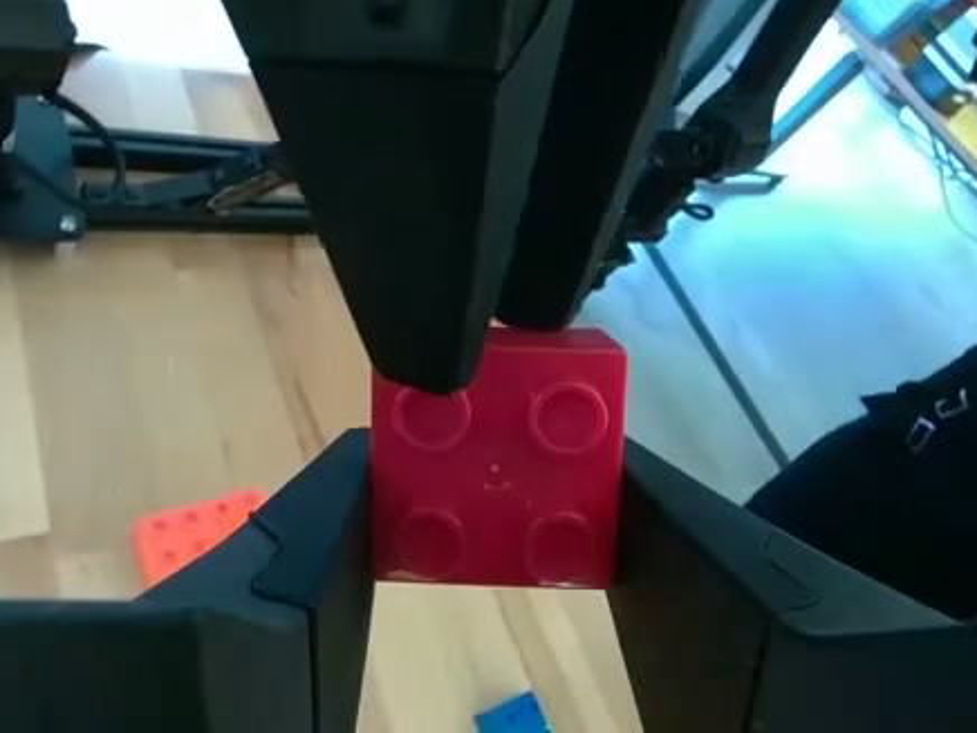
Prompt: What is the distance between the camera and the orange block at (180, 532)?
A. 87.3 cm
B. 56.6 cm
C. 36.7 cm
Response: C

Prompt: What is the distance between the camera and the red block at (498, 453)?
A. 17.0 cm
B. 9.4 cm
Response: B

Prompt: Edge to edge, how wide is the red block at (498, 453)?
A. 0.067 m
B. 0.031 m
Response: B

